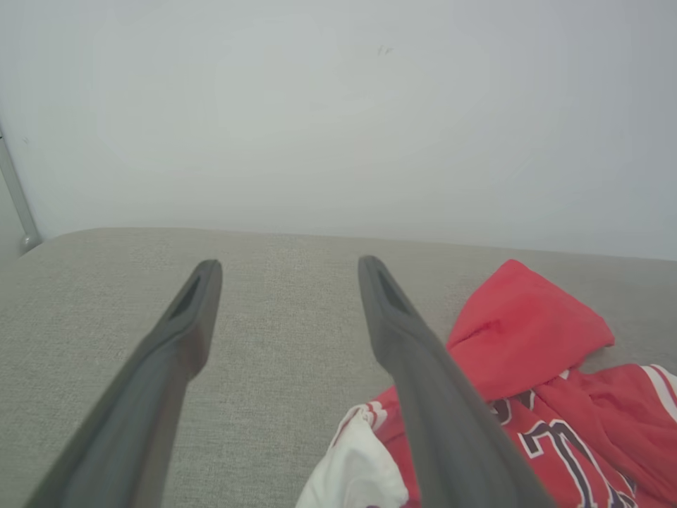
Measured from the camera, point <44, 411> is 22.7 centimeters away.
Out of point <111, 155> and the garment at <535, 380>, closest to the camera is the garment at <535, 380>.
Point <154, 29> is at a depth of 48.9 centimeters.
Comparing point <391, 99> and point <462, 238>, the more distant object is point <462, 238>.
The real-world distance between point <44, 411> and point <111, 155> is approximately 50.1 centimeters.
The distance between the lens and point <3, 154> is 54.5 centimeters.
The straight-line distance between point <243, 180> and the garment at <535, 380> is 53.0 centimeters.
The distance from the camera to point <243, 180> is 62.0 centimeters.
